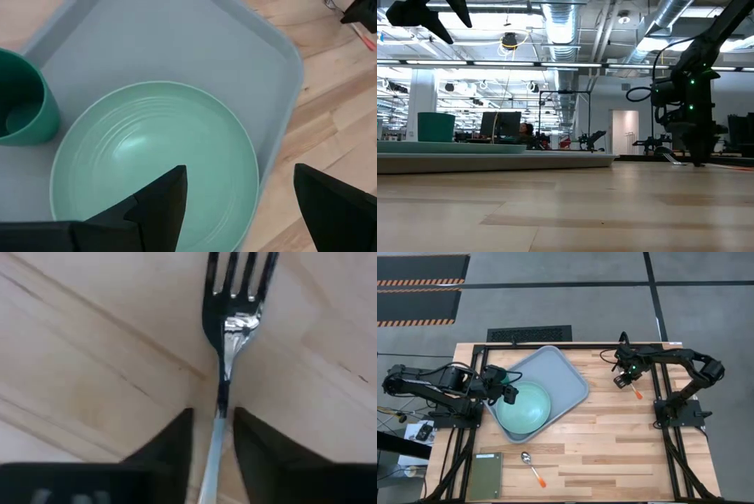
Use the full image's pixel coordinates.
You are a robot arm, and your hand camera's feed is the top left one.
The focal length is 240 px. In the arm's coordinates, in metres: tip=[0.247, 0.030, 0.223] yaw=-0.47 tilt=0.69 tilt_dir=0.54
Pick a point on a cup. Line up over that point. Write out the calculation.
Cup: at (12, 98)
Where the gripper would land: (157, 182)
Error right in the picture ≈ -0.166 m
Error up in the picture ≈ 0.090 m
Picture right, in the arm's axes = (cos(yaw), sin(yaw)) = (cos(-0.47), sin(-0.47)) = (0.892, -0.453)
Picture up, in the arm's axes = (-sin(yaw), cos(yaw)) = (0.453, 0.892)
Move = error right · picture right + error up · picture up = -0.166 · (0.892, -0.453) + 0.090 · (0.453, 0.892) = (-0.107, 0.155) m
Goal = tip + move = (0.247, 0.030) + (-0.107, 0.155) = (0.140, 0.185) m
Distance to move = √((-0.107)² + 0.155²) = 0.188 m
Lined up before the move (within 0.02 m)? 0.188 ≥ 0.02, so no
